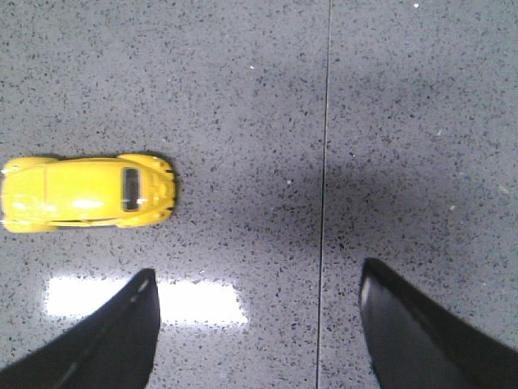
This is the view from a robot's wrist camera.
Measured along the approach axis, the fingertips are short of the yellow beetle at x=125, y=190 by 0.129 m.
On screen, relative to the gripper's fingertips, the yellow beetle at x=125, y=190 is higher.
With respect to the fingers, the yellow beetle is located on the left.
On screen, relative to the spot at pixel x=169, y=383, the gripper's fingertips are higher.
